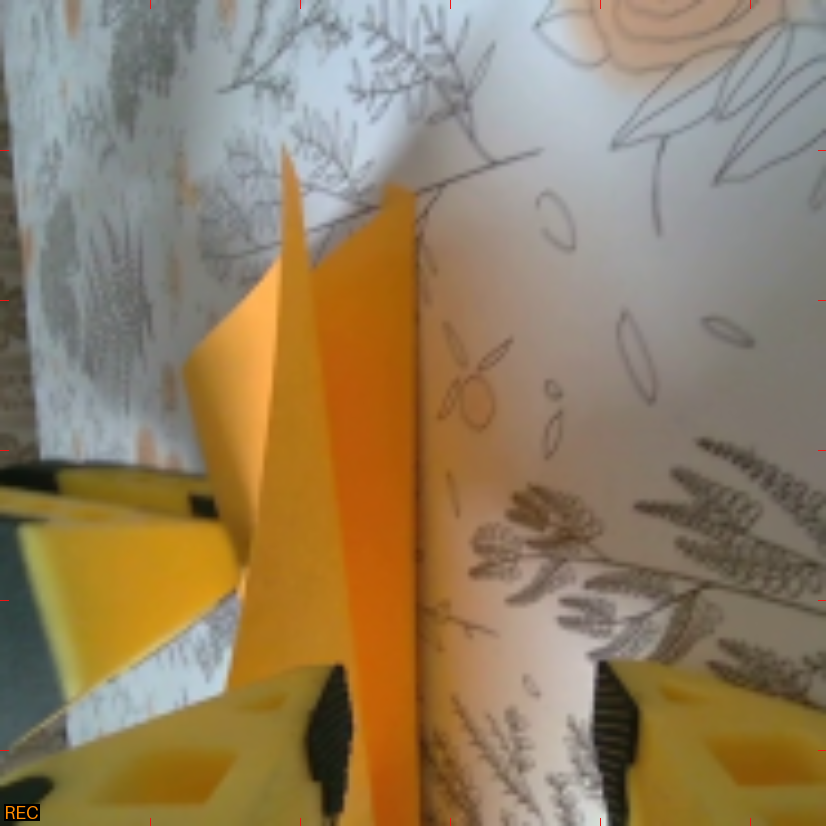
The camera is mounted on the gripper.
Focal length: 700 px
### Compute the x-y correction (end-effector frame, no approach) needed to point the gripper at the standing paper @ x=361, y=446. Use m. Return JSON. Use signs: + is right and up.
{"right_m": -0.020, "up_m": 0.013}

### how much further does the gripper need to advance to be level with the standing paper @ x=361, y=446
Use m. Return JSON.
{"value_m": 0.047}

